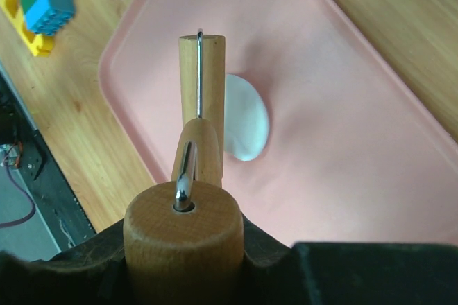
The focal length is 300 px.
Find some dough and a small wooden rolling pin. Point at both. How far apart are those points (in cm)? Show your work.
Dough: at (246, 112), depth: about 24.1 cm
Small wooden rolling pin: at (182, 218), depth: about 8.0 cm
Offset across the image: about 6.9 cm
Depth offset = 24.1 - 8.0 = 16.1 cm
Straight-line distance = sqrt(offset across the image^2 + depth offset^2) = sqrt(6.9^2 + 16.1^2) = 17.5 cm
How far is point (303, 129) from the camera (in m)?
0.221
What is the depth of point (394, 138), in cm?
18.8
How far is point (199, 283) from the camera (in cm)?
7.4
